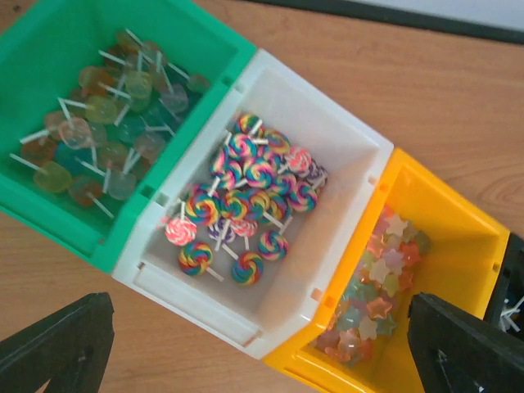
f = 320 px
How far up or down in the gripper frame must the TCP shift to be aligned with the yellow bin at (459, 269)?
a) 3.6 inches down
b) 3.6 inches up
a)
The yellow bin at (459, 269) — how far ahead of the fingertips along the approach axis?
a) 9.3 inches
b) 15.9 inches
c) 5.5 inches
c)
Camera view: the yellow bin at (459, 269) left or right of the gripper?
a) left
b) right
b)
